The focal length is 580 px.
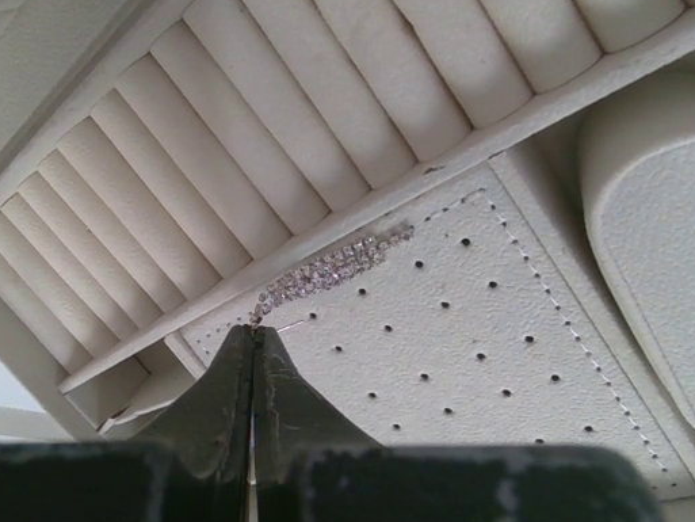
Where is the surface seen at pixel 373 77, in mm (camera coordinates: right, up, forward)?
(5, 40, 128)

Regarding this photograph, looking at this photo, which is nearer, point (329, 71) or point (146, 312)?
point (329, 71)

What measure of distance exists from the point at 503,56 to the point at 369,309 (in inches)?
2.57

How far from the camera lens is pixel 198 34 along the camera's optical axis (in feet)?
0.437

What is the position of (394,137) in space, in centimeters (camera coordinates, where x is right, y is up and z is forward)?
(1.0, 2.8, 13.4)

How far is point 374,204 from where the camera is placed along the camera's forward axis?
133mm

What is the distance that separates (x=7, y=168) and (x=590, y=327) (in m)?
0.149

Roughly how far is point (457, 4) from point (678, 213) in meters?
0.055

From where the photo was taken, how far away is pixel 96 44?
0.407ft

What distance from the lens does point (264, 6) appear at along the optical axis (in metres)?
0.126

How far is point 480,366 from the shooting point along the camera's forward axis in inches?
5.86

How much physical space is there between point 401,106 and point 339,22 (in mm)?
22

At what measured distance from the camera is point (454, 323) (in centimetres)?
14.5

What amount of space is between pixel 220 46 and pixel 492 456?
122 millimetres

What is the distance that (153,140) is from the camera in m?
0.150

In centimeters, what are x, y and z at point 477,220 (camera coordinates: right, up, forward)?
(2.7, 0.9, 13.1)

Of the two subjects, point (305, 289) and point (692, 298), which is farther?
point (305, 289)

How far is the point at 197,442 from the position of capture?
0.243 feet

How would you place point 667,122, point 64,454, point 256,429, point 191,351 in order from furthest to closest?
point 191,351 → point 667,122 → point 256,429 → point 64,454

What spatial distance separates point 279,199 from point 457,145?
46mm

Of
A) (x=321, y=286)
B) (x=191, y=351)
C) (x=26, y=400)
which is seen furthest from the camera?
(x=26, y=400)

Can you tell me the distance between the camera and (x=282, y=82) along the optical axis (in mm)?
134
